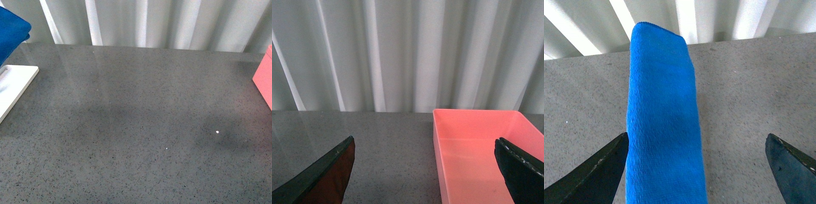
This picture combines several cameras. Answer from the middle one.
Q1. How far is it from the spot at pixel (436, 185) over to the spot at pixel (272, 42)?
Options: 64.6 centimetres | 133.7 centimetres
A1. 64.6 centimetres

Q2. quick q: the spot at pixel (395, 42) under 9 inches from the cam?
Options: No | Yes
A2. No

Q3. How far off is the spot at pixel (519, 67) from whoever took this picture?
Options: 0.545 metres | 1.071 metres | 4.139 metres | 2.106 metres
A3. 0.545 metres

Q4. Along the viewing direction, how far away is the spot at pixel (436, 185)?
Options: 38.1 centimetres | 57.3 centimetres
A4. 38.1 centimetres

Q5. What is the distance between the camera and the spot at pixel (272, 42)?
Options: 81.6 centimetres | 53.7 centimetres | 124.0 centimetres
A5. 53.7 centimetres

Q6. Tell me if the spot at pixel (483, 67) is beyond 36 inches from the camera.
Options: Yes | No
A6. No

